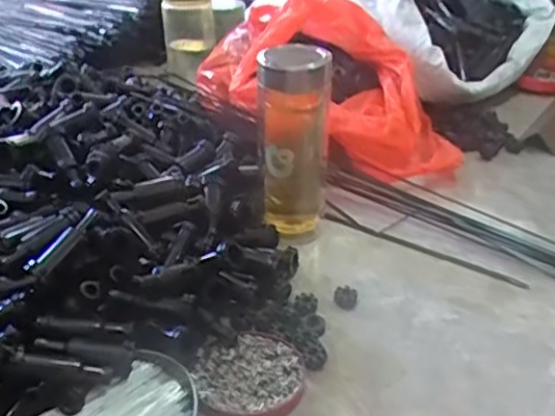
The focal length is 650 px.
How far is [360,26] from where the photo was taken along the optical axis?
2.827 feet

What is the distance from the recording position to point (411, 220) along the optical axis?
2.104ft

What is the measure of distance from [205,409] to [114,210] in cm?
16.8

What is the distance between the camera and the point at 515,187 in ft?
2.355

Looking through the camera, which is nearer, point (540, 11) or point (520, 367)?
point (520, 367)

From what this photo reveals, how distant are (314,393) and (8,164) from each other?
30.5 cm

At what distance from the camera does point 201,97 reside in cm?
77.2

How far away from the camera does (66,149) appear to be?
1.797ft

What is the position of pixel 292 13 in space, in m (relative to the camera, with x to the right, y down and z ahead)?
(0.018, -0.235, 0.786)

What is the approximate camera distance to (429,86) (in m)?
0.843

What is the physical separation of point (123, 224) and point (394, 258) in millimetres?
250

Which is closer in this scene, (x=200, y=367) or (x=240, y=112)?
(x=200, y=367)

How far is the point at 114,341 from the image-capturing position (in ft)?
1.439

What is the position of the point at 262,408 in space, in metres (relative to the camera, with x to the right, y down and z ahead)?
(-0.010, 0.136, 0.435)

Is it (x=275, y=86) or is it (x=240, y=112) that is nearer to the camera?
(x=275, y=86)

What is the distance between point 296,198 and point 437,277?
0.508 ft

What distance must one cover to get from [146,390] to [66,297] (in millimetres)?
86

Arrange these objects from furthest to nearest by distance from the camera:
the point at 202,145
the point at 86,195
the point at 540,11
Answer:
the point at 540,11
the point at 202,145
the point at 86,195

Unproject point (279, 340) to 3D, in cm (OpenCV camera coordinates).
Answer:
(0.2, 10.0, 48.8)

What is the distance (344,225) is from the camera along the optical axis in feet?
2.113

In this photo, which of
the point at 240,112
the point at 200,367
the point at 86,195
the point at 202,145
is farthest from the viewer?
the point at 240,112

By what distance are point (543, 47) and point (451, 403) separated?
665 mm

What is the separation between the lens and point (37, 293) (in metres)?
0.439
